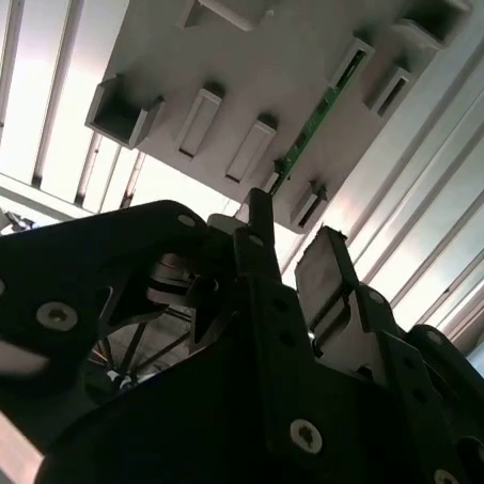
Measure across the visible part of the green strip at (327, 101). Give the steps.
Physical size ≈ 10.8 cm
Endpoints: (277, 176), (361, 51)
Size in the image = √((361 − 277)² + (176 − 51)²) = 151 px
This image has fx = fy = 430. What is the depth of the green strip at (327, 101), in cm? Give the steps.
Depth = focal length × physical size ÷ size in the image = 430 × 10.8 ÷ 151 = 30.8 cm
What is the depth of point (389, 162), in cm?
35.4
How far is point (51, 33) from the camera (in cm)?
31.4
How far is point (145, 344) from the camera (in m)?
1.547
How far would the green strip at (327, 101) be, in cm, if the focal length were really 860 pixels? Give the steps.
Depth = focal length × physical size ÷ size in the image = 860 × 10.8 ÷ 151 = 61.5 cm
